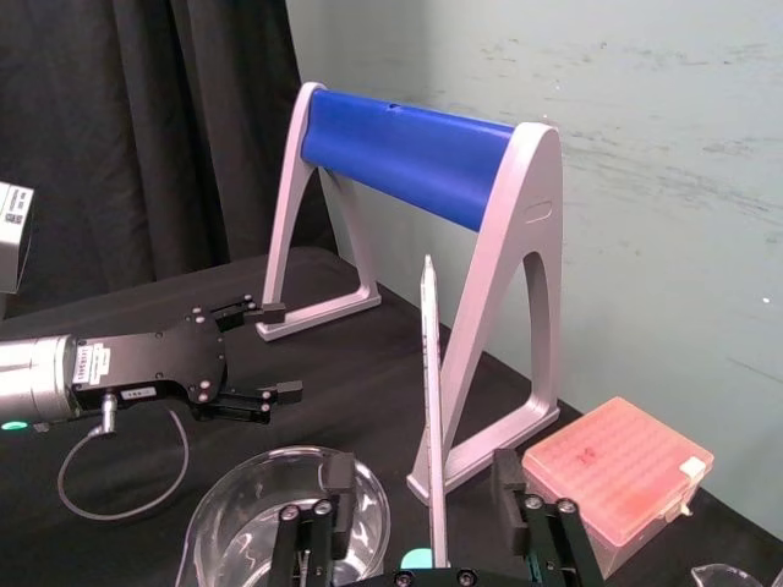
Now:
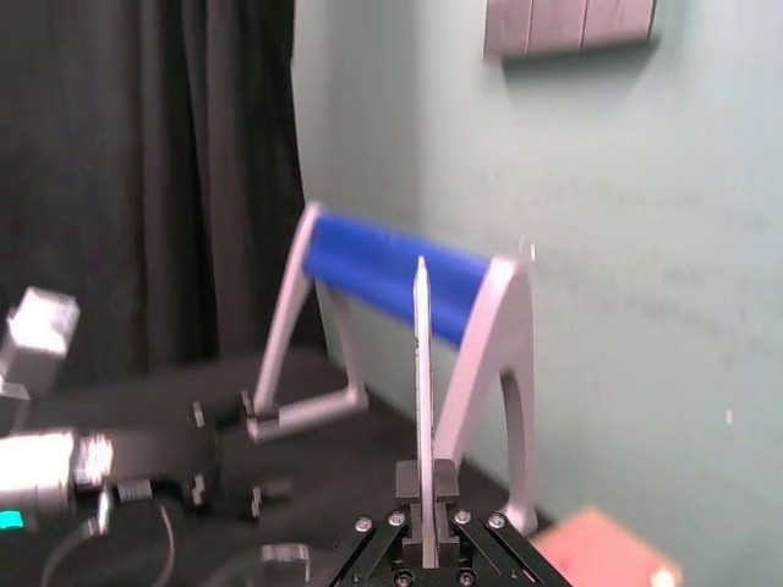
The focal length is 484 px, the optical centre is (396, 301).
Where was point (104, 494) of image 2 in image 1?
[107, 397]
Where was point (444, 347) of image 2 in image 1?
[459, 242]
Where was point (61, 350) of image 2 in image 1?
[19, 241]
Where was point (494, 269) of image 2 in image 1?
[519, 137]
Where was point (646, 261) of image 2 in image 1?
[687, 133]
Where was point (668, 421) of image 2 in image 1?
[698, 309]
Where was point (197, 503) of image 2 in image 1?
[204, 405]
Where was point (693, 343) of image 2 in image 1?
[733, 224]
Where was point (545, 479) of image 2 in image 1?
[563, 372]
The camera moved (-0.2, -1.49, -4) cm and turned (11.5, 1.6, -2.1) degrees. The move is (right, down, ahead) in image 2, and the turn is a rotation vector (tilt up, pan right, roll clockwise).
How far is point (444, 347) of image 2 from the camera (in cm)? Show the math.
Match in image 1: (459, 242)
Lens distortion: small
With the camera's turn undone = (459, 242) rotated by (-11.5, -1.6, 2.1) degrees = (445, 342)
Disparity in y = 342 − 347 = -5 px, too small to triangulate
Depth ≈ 99.3 cm
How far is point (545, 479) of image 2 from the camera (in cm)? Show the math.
Match in image 1: (563, 372)
Lens distortion: small
With the camera's turn undone = (563, 372) rotated by (-11.5, -1.6, 2.1) degrees = (552, 481)
Disparity in x = 552 − 545 = 7 px, too small to triangulate
Depth ≈ 83.2 cm
